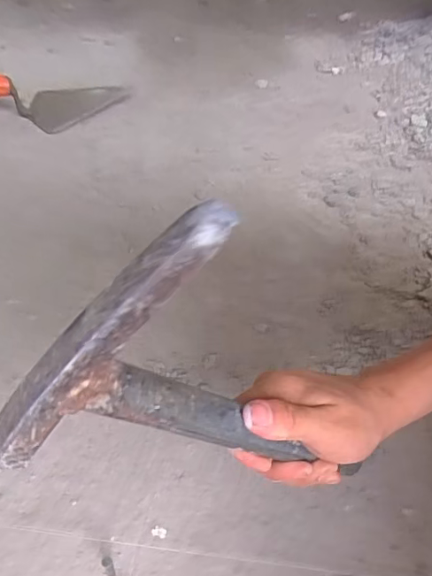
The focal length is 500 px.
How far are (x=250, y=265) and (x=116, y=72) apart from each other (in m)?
0.511

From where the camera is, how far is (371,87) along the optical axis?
0.989 m

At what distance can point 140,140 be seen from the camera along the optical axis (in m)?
0.862

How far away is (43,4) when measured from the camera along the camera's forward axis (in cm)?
116.2

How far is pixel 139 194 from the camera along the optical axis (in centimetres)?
78.2

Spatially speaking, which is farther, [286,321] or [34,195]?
[34,195]

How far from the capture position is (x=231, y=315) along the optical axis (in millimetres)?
618

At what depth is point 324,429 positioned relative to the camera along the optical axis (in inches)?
10.85

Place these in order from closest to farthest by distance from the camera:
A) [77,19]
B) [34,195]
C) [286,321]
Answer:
[286,321] < [34,195] < [77,19]

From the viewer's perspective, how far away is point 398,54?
41.50 inches

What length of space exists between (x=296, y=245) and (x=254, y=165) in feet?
0.573

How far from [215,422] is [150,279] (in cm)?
10.2

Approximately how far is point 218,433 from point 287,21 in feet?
3.587

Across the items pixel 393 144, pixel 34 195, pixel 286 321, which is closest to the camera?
pixel 286 321

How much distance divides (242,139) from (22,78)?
0.433 meters

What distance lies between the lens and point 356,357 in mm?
577

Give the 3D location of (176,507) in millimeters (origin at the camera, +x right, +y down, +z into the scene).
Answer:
(-38, 214, 445)

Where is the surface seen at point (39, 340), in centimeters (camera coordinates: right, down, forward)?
(-21.1, 6.7, 58.5)

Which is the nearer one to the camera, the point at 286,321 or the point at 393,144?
the point at 286,321

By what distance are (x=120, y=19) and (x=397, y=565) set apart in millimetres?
1074

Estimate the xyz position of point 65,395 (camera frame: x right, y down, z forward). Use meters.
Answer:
(-0.065, 0.048, 0.209)

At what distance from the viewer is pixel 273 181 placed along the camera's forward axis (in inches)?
31.77
